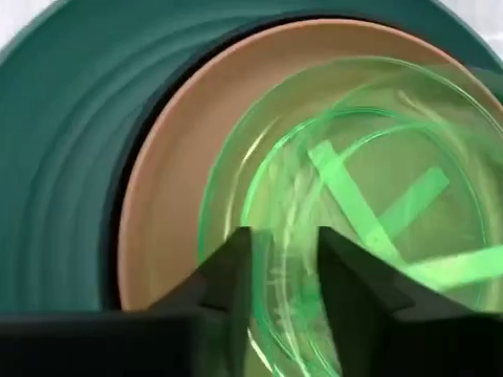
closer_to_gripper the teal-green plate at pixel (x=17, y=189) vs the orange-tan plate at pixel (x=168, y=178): the orange-tan plate
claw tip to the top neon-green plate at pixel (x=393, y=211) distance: 7.2 centimeters
